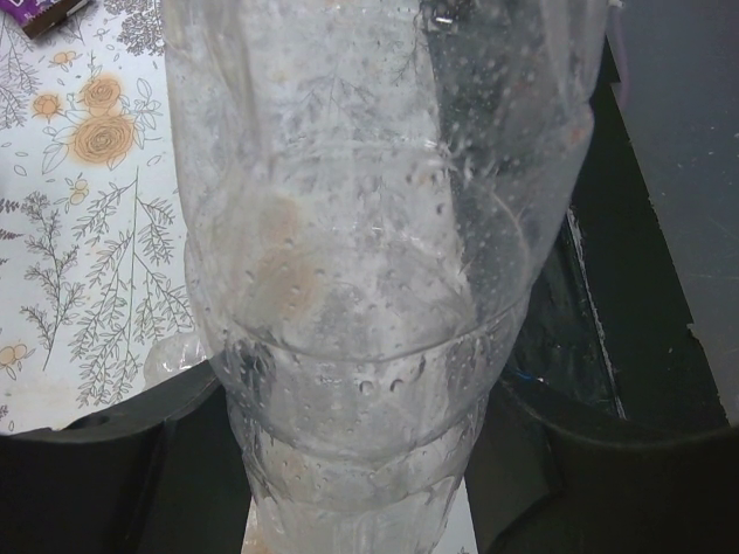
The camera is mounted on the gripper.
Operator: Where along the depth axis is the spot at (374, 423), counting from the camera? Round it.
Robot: 3 inches
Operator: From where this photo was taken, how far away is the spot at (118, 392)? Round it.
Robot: 10 inches
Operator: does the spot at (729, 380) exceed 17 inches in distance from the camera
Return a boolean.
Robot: false
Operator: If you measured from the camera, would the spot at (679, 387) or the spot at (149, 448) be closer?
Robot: the spot at (149, 448)
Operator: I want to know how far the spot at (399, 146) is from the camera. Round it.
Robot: 3 inches
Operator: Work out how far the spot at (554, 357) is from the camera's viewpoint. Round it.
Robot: 10 inches
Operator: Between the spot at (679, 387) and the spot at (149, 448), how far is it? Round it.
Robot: 11 inches
